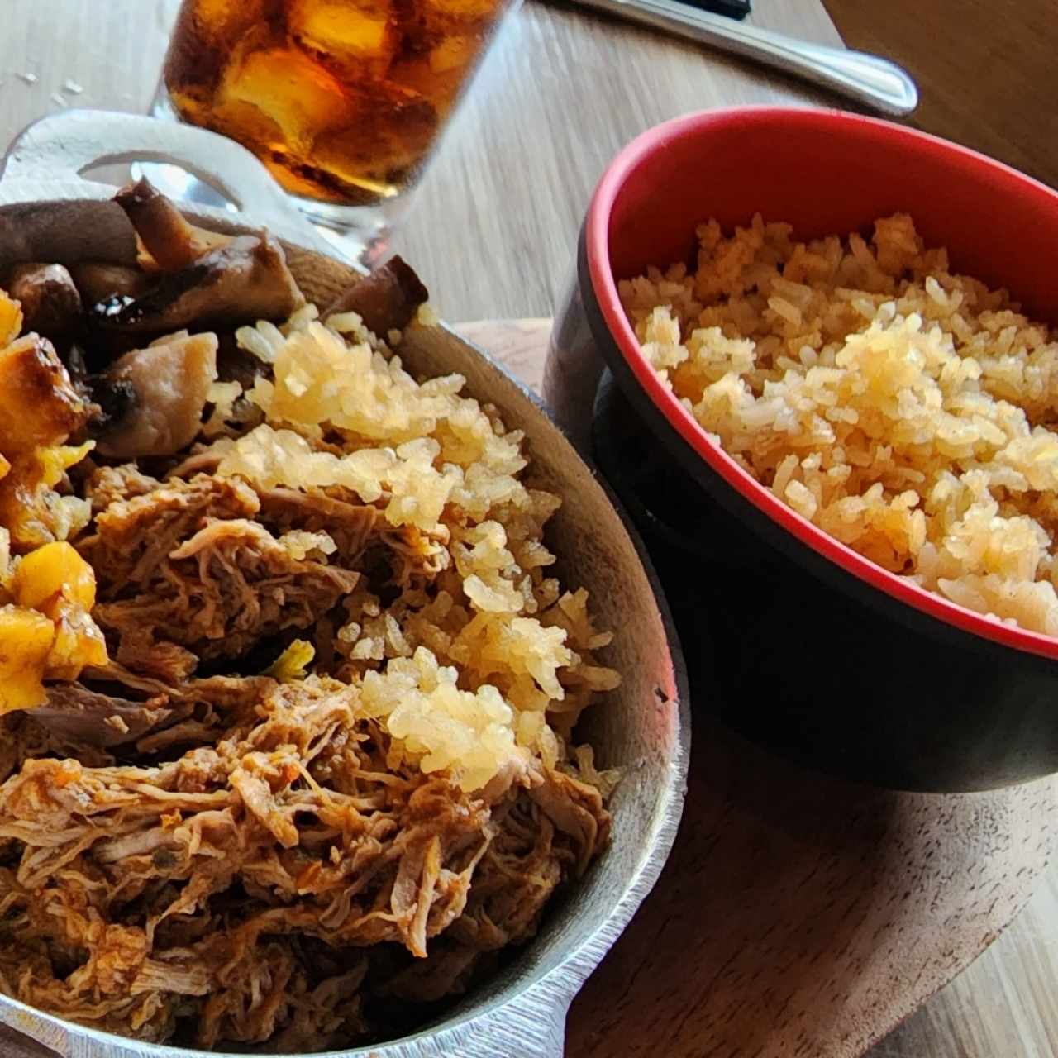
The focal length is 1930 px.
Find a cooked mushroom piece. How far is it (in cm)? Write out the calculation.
Position in the image: (212, 292)
Endpoints: (95, 320), (288, 271)
Size in the image = sqrt((288 - 95)^2 + (320 - 271)^2) = 199 px
Physical size ≈ 4.1 cm
Depth = focal length * physical size / size in the image = 1930 * 4.1 / 199 = 39.8 cm
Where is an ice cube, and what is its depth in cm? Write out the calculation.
Position in the image: (286, 91)
Endpoints: (229, 64), (347, 121)
Size in the image = sqrt((347 - 229)^2 + (121 - 64)^2) = 131 px
Physical size ≈ 3.3 cm
Depth = focal length * physical size / size in the image = 1930 * 3.3 / 131 = 48.6 cm
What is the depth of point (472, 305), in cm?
53.4
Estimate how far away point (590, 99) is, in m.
0.633
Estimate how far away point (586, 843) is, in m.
0.371
